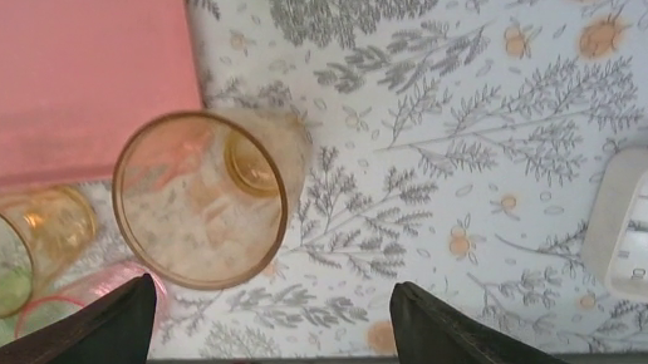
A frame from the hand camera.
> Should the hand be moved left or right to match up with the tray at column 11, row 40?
Left
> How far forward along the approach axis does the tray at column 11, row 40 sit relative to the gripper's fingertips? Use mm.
255 millimeters
